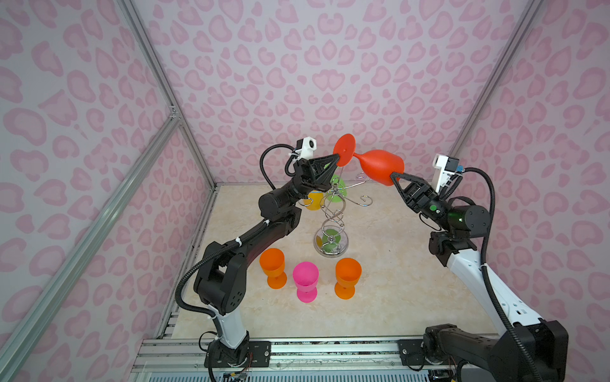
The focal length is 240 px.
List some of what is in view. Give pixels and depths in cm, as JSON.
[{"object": "pink wine glass", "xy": [306, 282], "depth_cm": 73.0}]
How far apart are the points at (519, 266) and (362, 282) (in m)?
0.529
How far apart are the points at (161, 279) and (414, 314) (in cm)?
92.4
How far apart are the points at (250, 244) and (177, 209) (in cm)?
62.8
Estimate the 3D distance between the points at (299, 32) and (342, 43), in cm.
14.5
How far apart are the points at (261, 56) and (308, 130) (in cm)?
32.9
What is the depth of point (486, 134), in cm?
94.3
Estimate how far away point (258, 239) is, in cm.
54.6
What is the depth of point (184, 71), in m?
0.849
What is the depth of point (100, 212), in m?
0.619
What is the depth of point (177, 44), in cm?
78.5
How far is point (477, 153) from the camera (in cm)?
99.6
